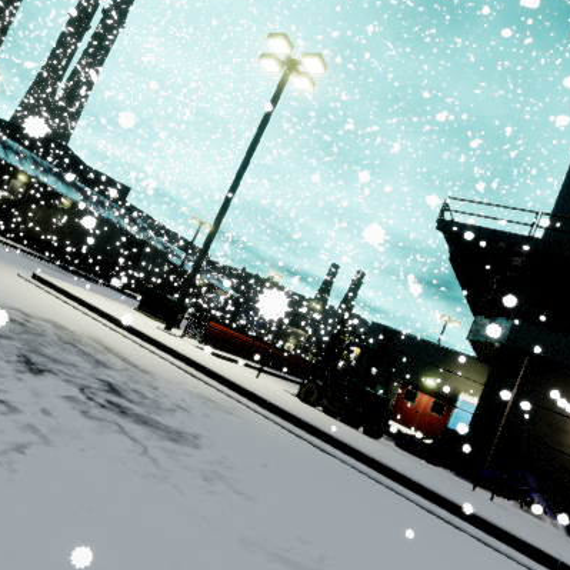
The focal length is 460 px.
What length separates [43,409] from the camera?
3.70 metres

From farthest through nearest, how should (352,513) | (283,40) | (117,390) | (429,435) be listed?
(429,435), (283,40), (117,390), (352,513)

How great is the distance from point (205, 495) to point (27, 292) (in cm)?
942

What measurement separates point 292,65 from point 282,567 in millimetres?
15465

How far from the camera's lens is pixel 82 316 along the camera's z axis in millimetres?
11025

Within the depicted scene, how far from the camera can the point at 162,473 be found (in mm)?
3575

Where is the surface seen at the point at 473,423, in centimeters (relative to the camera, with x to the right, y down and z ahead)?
(693, 516, 1743)

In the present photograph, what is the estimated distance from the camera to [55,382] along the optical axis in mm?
4594

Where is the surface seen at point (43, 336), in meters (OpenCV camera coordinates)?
(-3.62, 0.78, 6.60)

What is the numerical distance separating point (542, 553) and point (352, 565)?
14.4ft

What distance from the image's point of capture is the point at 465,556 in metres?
5.33

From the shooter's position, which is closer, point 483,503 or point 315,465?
point 315,465

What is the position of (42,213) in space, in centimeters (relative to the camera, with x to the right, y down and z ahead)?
(-1918, -558, 3479)

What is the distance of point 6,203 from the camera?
3789 centimetres

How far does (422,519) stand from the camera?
20.3ft

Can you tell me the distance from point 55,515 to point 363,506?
13.1ft

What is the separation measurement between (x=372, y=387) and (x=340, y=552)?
23627mm

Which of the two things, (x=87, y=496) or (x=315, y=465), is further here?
(x=315, y=465)

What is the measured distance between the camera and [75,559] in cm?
197

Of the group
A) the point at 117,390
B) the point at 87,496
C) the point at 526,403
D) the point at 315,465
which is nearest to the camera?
the point at 87,496

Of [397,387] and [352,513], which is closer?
[352,513]

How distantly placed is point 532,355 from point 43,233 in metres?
32.7

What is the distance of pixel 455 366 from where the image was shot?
1029 inches
